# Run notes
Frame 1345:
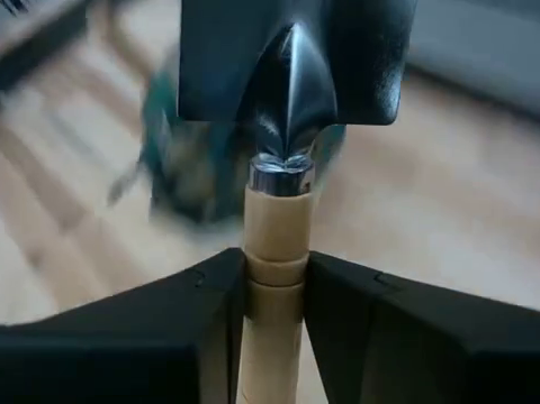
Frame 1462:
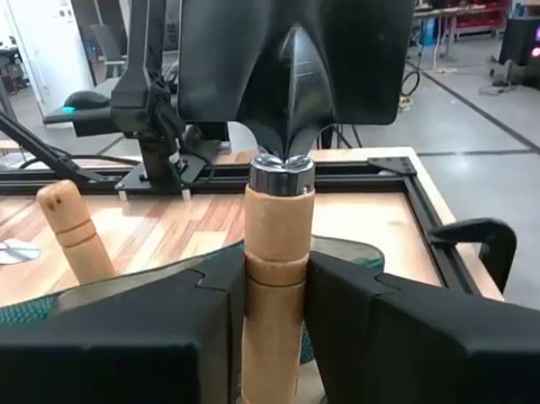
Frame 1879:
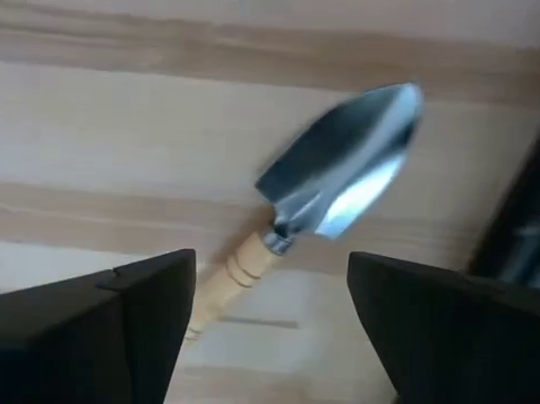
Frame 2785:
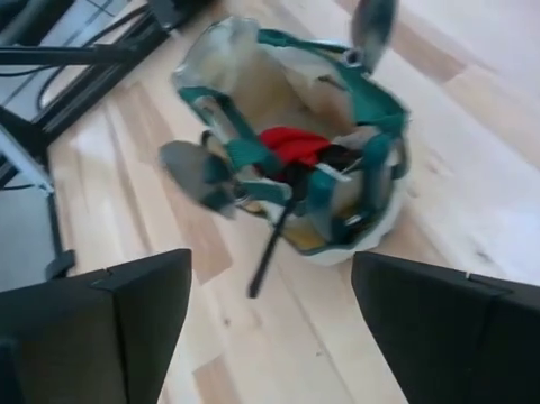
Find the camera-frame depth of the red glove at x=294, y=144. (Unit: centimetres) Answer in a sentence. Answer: The depth of the red glove at x=294, y=144 is 32.1cm.
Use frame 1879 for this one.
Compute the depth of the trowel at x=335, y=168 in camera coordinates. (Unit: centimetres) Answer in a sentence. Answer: From the lens, the trowel at x=335, y=168 is about 14.8cm away.
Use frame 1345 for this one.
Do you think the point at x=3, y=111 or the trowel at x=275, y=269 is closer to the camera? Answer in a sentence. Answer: Of the trowel at x=275, y=269 and the point at x=3, y=111, the one nearer the lens is the trowel at x=275, y=269.
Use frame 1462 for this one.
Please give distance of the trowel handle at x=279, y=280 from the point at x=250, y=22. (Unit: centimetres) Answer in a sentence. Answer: The actual distance between the trowel handle at x=279, y=280 and the point at x=250, y=22 is close to 6.1cm.
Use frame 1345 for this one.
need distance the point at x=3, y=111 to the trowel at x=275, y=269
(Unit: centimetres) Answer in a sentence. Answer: The trowel at x=275, y=269 lies at a distance from the point at x=3, y=111 of about 56.2cm.
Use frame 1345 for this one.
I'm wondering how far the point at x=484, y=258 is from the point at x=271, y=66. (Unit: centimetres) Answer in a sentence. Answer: The actual distance between the point at x=271, y=66 and the point at x=484, y=258 is close to 26.9cm.
